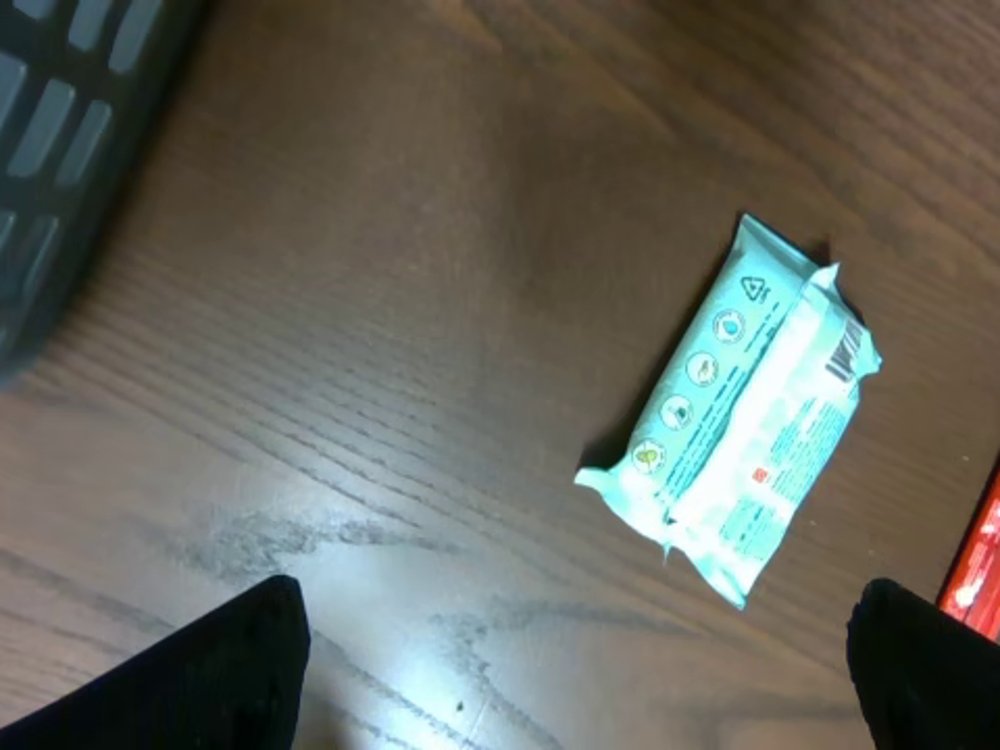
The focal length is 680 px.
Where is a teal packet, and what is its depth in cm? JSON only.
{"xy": [757, 396], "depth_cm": 25.3}
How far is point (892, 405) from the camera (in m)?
0.29
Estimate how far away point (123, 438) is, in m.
0.25
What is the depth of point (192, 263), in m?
0.25
